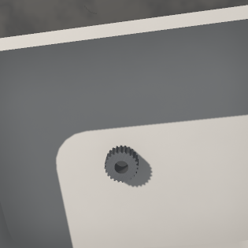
camera to the gear at (121, 170) distance pls
Report lengths in cm. Tell me briefly. The camera is 24.0 cm from the gear at (121, 170).
what is distance between the gear at (121, 170) and the spot at (203, 129)
Report lengths in cm. Tell me briefly. 6.6 cm or so.
How far apart, point to point, are the spot at (12, 141) and the bin at (197, 193)? Report lengths in cm. Tell me briefly. My estimate is 14.6 cm.
Distance from the spot at (53, 194) to the spot at (212, 124)? Report lengths in cm. Tell me briefly. Close to 13.3 cm.
What depth would a depth sensor at the camera report for the spot at (203, 129)? Report lengths in cm. Tell me briefly. It's roughly 23.5 cm from the lens.
What's the distance from my viewpoint to the bin at (197, 193)? Report lengths in cm. Tell me briefly. Roughly 25.0 cm.
i need the depth for the spot at (53, 194)
Report lengths in cm. Tell me briefly. That's 25.6 cm.
How far would I have to move to get from the spot at (55, 189) to the spot at (75, 90) in a straight line? Report lengths in cm. Tell me briefly. My estimate is 8.1 cm.
